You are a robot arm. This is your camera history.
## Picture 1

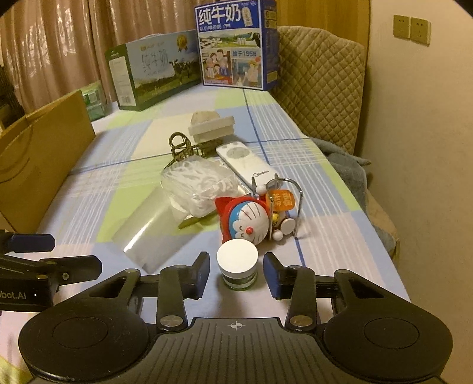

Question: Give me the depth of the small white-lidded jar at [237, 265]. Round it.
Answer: Depth: 16 cm.

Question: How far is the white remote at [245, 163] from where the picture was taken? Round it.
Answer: It's 28 cm away.

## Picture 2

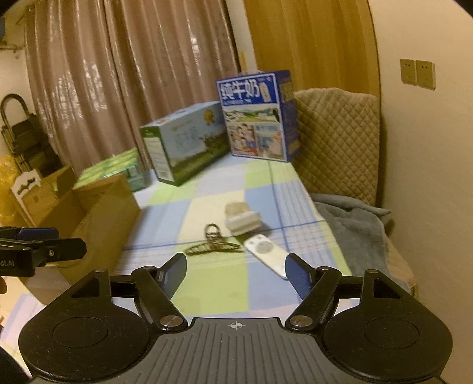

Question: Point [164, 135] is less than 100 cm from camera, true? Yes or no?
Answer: yes

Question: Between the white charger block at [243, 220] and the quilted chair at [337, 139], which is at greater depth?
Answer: The quilted chair sits farther back.

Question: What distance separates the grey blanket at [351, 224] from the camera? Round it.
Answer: Somewhere near 69 cm.

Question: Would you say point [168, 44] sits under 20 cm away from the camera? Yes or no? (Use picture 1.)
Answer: no

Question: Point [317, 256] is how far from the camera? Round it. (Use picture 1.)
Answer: Roughly 19 cm from the viewpoint.

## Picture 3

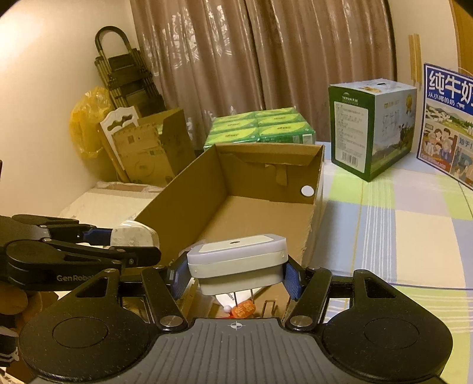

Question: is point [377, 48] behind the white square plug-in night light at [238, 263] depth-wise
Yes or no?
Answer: yes

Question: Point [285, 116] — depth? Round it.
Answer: Around 59 cm.

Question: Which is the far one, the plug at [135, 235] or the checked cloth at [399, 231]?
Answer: Farther: the checked cloth

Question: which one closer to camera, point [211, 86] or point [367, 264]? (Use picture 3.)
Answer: Point [367, 264], I think.

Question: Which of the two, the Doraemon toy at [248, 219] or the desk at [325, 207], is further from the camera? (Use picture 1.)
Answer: The desk is further away.

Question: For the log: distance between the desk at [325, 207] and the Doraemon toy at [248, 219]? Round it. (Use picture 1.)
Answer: approx 11 cm

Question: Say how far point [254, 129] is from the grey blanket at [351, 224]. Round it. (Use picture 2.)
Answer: roughly 46 cm

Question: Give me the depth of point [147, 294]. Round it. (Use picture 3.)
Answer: About 7 cm from the camera.

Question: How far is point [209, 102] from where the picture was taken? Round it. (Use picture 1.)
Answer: Close to 52 cm.

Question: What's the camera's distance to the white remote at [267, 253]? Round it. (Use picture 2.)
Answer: 37 cm, roughly.

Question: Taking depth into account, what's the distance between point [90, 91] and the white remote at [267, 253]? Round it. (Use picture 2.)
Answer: They're about 183 cm apart.

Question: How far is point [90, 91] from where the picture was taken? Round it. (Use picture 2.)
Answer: Point [90, 91] sits about 131 cm away.

